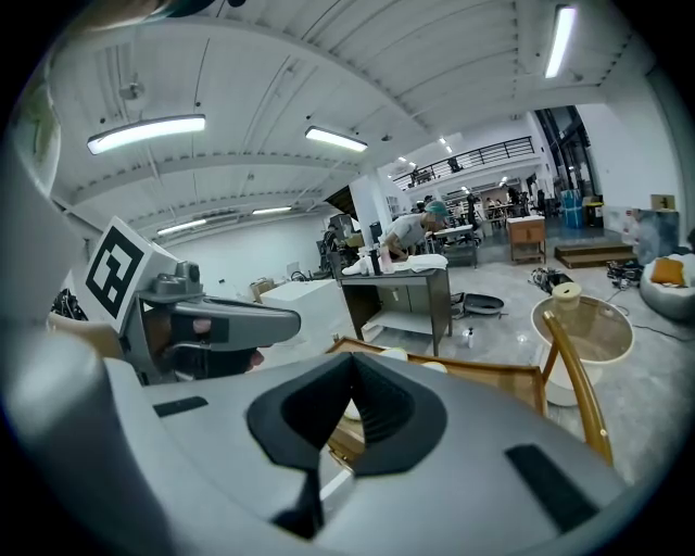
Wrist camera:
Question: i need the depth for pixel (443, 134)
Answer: 256.6 cm

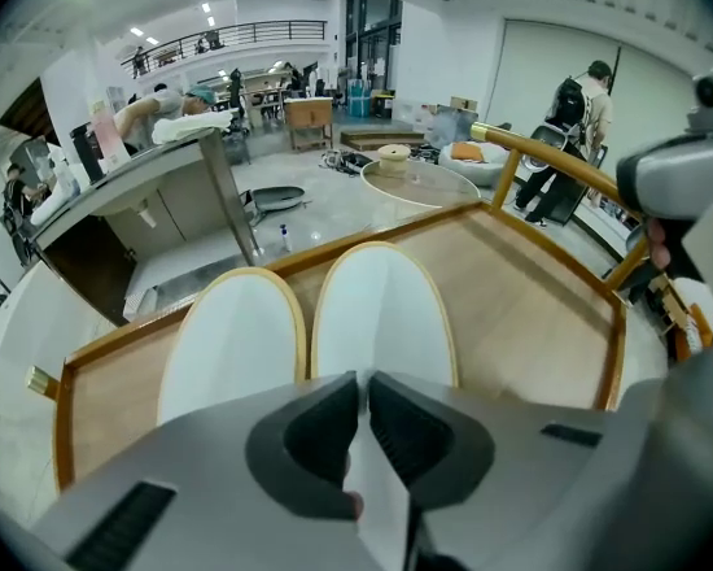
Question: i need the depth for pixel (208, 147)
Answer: 39.5 cm

